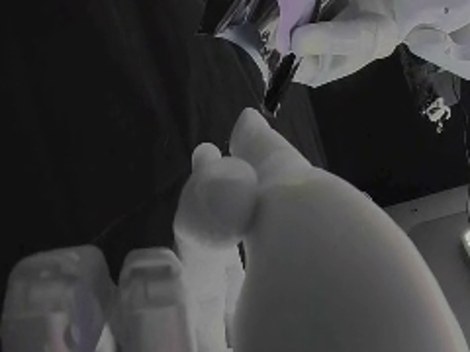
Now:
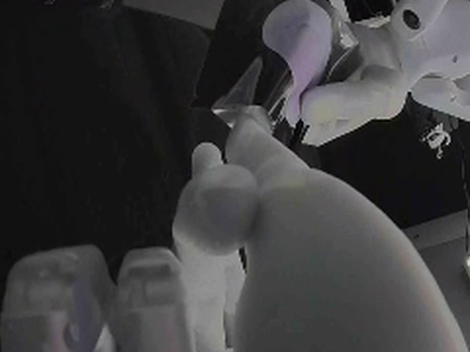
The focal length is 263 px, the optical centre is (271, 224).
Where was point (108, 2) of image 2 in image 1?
out of view
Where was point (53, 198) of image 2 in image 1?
[53, 162]
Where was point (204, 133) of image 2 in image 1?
[203, 101]
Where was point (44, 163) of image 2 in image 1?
[43, 127]
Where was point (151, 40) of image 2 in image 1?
[150, 5]
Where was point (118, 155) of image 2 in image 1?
[117, 119]
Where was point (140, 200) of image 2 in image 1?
[139, 164]
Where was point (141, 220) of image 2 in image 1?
[141, 184]
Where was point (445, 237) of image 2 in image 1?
[444, 211]
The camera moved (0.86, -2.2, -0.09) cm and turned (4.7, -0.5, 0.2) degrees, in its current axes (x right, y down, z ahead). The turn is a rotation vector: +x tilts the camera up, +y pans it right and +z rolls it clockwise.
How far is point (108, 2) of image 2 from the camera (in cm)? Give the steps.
In image 1: out of view, so can't triangulate
Depth ~ 27.0 cm
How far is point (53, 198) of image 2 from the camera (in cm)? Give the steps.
In image 1: (53, 162)
Lens distortion: too large to triangulate
Depth ~ 43.6 cm
